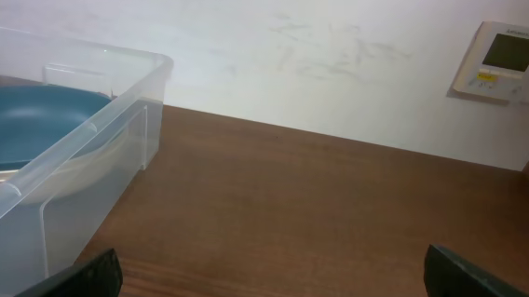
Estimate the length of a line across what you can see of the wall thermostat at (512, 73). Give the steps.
Actual size ≈ 12.9 cm
Edges: (507, 101), (521, 27)
Size in the image = √((521 - 507)² + (101 - 27)²) = 75 px
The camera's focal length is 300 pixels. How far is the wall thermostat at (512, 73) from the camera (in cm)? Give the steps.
Depth = focal length · actual size / size in the image = 300 · 12.9 / 75 = 51.6 cm
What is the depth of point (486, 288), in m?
0.066
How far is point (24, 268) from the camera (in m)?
0.195
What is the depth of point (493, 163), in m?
0.637
